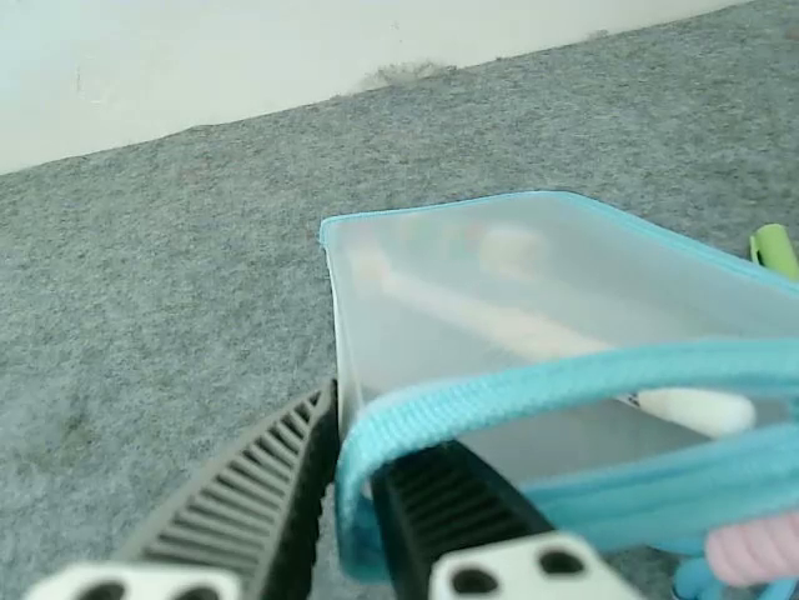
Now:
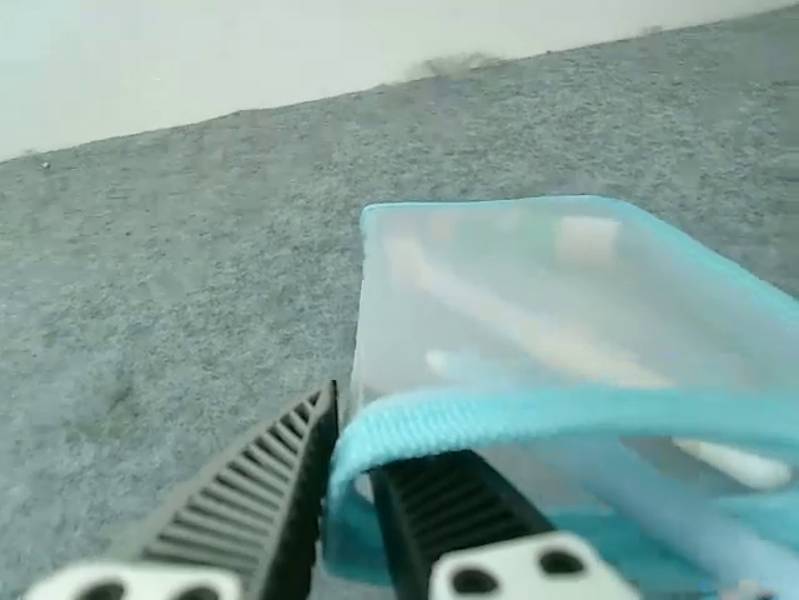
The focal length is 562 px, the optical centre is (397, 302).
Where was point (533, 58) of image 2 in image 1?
[484, 65]
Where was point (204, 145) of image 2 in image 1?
[157, 163]
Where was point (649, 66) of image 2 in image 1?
[596, 70]
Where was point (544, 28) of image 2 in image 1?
[494, 35]
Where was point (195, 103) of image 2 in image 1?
[148, 121]
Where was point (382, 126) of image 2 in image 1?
[337, 138]
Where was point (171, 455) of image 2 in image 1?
[127, 480]
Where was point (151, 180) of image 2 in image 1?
[104, 201]
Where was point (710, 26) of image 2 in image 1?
[654, 28]
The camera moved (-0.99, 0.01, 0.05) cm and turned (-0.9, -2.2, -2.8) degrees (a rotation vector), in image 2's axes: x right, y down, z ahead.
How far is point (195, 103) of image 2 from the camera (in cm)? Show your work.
Match in image 1: (148, 121)
Lens distortion: small
With the camera's turn undone = (148, 121) rotated by (0.9, 2.2, 2.8) degrees = (181, 103)
Disparity in x = 181 - 195 = -14 px
Pixels from centre = 181 - 397 = -216 px
Depth = (focal length * move right - pixels from centre * move ahead) / disparity = (562 * (-0.99) - (-216) * 0.05) / (-14) = (-556.38 - (-10.8)) / (-14) = -545.58 / (-14) = 39.0 cm
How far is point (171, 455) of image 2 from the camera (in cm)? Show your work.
Match in image 1: (127, 480)
Lens distortion: small
With the camera's turn undone = (127, 480) rotated by (0.9, 2.2, 2.8) degrees = (146, 455)
Disparity in x = 146 - 171 = -25 px
Pixels from centre = 146 - 397 = -251 px
Depth = (focal length * move right - pixels from centre * move ahead) / disparity = (562 * (-0.99) - (-251) * 0.05) / (-25) = (-556.38 - (-12.55)) / (-25) = -543.83 / (-25) = 21.8 cm
